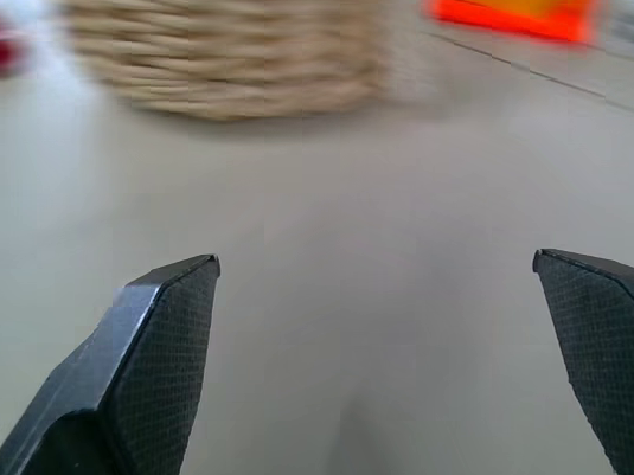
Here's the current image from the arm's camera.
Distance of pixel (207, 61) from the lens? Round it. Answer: 21 centimetres
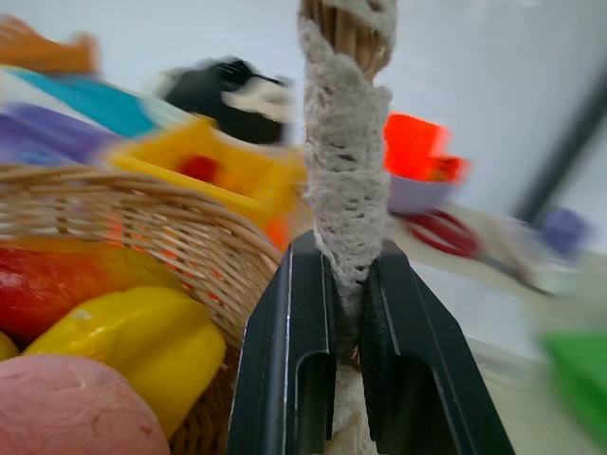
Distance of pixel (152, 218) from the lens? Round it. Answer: 21 centimetres
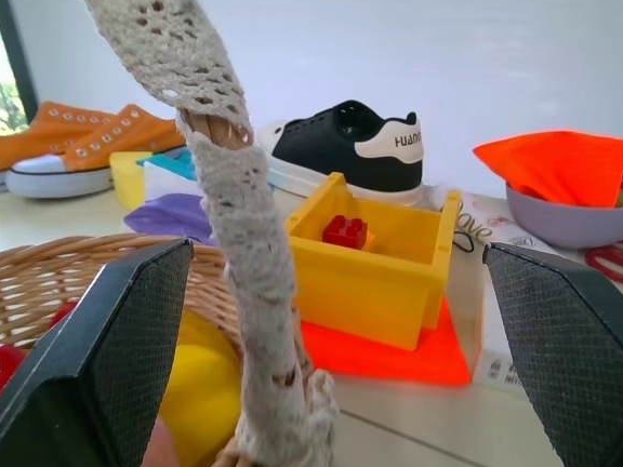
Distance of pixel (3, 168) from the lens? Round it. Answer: 53 centimetres
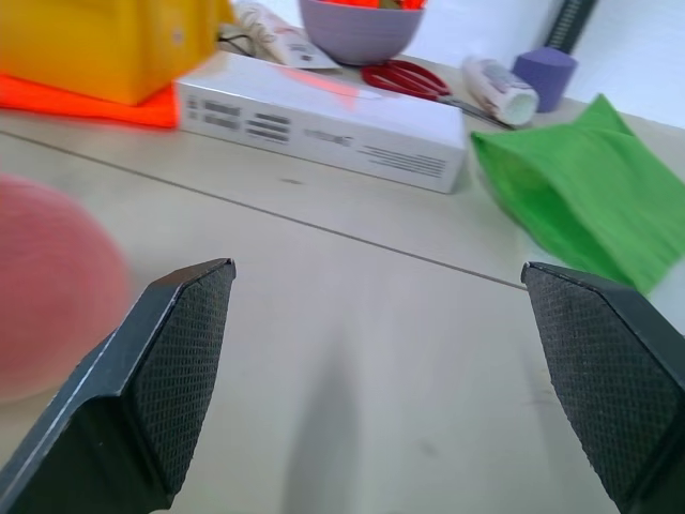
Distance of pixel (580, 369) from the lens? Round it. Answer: 8 centimetres
